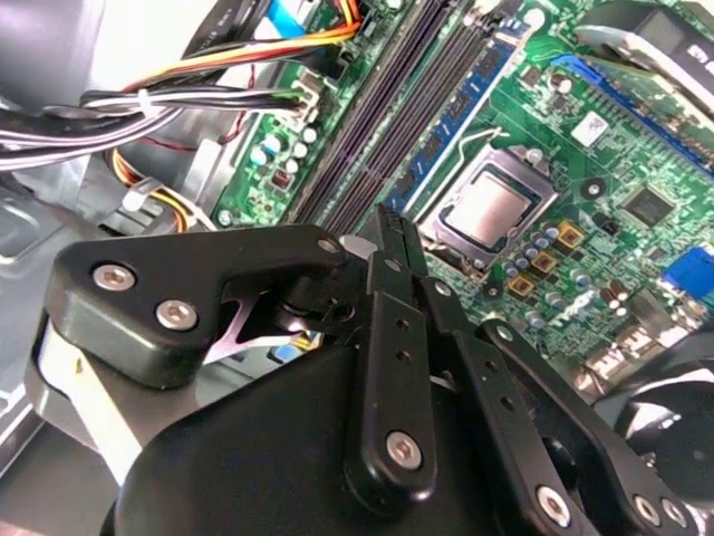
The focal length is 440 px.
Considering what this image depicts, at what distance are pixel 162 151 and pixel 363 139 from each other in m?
0.111

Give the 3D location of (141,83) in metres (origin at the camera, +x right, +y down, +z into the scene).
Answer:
(-0.076, -0.064, 0.154)

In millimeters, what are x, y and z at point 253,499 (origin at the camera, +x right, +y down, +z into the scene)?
(-13, 30, 56)

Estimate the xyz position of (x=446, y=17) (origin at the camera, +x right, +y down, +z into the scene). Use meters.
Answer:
(0.037, -0.101, 0.179)

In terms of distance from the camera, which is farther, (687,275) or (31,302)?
(687,275)

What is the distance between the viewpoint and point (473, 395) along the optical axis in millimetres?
87

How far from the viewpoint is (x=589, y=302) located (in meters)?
0.253

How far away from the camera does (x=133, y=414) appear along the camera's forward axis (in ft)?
0.222

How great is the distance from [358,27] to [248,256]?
0.111 metres

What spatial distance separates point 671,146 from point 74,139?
25.3 centimetres

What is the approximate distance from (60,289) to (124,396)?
20 mm

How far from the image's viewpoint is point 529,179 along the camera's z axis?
212 millimetres

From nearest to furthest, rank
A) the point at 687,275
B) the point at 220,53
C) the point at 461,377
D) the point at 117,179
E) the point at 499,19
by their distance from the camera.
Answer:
the point at 461,377, the point at 220,53, the point at 499,19, the point at 117,179, the point at 687,275

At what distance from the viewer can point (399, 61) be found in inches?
7.51

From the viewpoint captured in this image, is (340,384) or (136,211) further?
(136,211)

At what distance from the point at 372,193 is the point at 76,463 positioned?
0.194 metres

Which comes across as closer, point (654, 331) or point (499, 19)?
point (499, 19)

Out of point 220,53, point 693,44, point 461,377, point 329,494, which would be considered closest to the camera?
point 329,494

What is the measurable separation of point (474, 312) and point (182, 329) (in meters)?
0.214

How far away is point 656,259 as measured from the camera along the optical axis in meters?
0.235

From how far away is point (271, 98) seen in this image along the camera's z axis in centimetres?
17.0

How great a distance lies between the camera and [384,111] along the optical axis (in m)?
0.203

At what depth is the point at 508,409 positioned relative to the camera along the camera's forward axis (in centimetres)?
8.7
